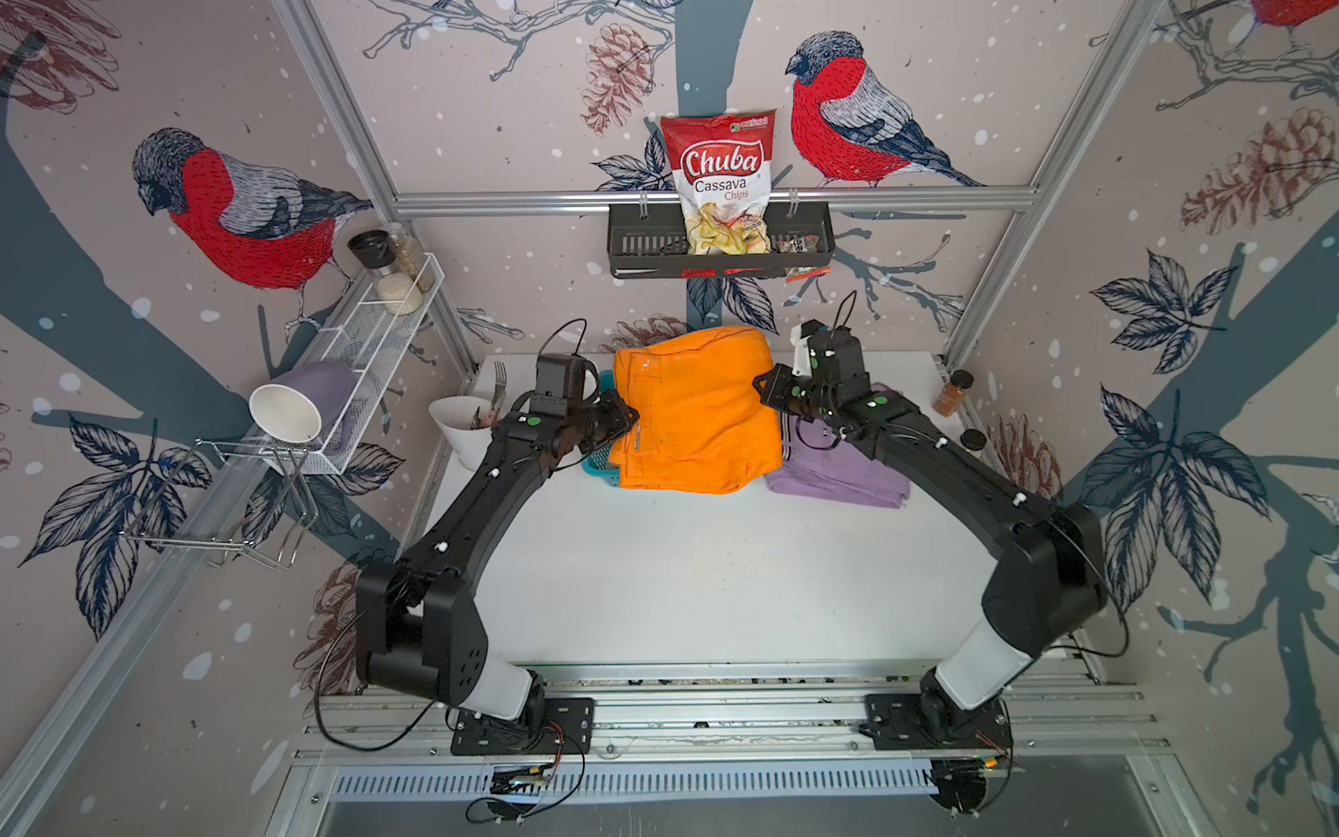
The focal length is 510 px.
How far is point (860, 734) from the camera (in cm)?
72.6
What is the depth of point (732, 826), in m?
0.681
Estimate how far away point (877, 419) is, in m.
0.603
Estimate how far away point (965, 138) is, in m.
0.900
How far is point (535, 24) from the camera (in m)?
0.771
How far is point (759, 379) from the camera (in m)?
0.854
